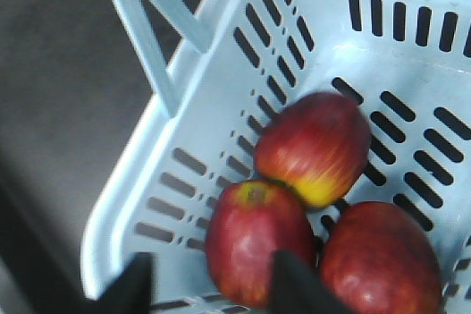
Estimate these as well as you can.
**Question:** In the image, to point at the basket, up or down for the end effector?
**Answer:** up

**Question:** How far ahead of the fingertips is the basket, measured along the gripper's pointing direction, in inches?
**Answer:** 9.3

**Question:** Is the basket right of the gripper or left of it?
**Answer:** right

